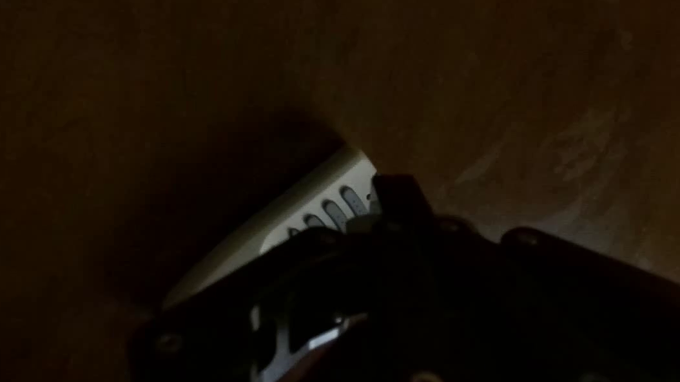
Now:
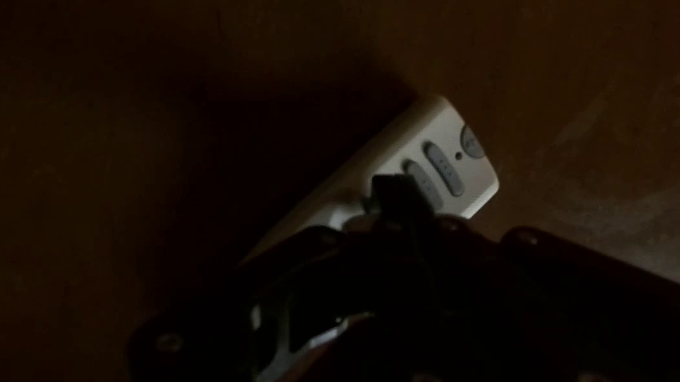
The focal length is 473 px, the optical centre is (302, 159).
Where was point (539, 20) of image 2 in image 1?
[448, 84]
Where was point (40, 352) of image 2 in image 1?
[25, 336]
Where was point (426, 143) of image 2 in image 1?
[343, 187]
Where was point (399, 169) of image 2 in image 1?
[319, 208]
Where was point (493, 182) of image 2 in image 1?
hidden
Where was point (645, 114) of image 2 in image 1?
[532, 162]
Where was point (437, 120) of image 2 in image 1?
[353, 169]
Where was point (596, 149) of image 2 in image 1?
[488, 189]
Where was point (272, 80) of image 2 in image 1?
[222, 128]
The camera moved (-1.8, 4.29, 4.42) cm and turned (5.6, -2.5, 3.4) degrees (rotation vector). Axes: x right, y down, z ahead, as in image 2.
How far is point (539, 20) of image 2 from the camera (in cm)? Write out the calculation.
Match in image 1: (448, 84)
Lens distortion: small
Corrected for the turn = (448, 84) rotated by (-5.6, 2.5, -3.4) degrees = (466, 121)
Disparity in y = 121 − 20 = 101 px
Pixels from centre = 121 − 159 = -38 px
Depth = (focal length × move down − pixels from centre × move ahead) / disparity = (473 × 4.29 − (-38) × 4.42) / 101 = (2029.17 − (-167.96)) / 101 = 2197.13 / 101 = 21.8 cm
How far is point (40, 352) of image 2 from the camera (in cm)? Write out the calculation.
Match in image 1: (25, 336)
Lens distortion: small
Corrected for the turn = (25, 336) rotated by (-5.6, 2.5, -3.4) degrees = (53, 402)
Disparity in y = 402 − 352 = 50 px
Pixels from centre = 402 − 159 = 243 px
Depth = (focal length × move down − pixels from centre × move ahead) / disparity = (473 × 4.29 − 243 × 4.42) / 50 = (2029.17 − 1074.06) / 50 = 955.11 / 50 = 19.1 cm
